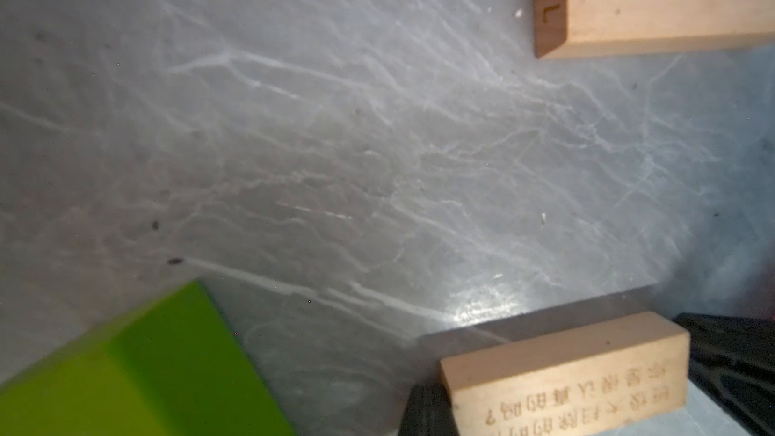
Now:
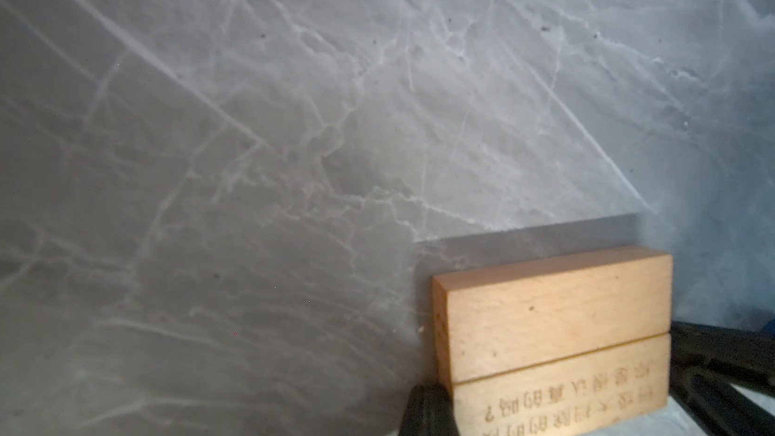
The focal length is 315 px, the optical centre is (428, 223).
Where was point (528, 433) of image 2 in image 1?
moved
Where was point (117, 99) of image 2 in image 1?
out of view
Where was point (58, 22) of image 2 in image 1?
out of view
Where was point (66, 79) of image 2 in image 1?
out of view
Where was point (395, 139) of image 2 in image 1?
out of view
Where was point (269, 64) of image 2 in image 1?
out of view
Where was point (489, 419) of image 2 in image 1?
moved
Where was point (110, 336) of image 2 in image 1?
out of view
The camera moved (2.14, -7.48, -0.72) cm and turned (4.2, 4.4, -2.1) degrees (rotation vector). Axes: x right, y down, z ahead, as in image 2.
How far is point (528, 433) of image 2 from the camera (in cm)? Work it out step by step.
Same point in image 1: it moved, so can't triangulate
Estimated depth: about 9.2 cm
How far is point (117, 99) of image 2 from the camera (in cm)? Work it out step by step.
Same point in image 1: out of view, so can't triangulate
Estimated depth: about 7.1 cm
